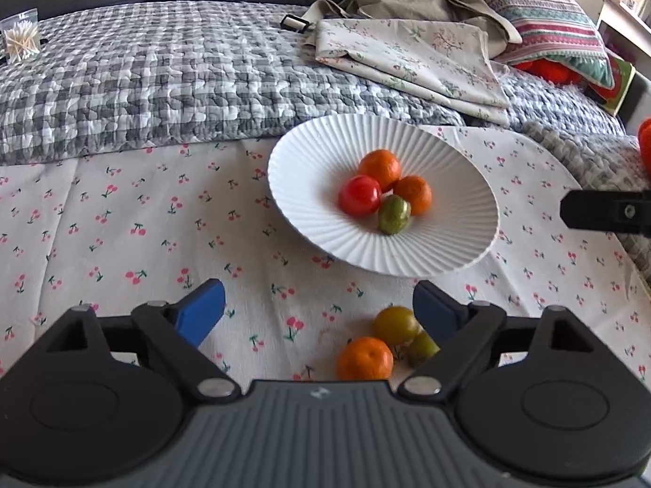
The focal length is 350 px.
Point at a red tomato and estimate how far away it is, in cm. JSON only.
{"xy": [361, 193], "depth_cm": 30.1}
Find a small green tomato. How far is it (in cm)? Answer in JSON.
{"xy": [394, 214], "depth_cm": 29.3}
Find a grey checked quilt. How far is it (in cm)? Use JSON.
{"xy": [160, 74], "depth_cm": 35.9}
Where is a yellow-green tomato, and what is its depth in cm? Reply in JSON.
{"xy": [396, 323], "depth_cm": 22.8}
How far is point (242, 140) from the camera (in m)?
0.37
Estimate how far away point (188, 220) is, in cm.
29.1
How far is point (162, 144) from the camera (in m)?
0.34
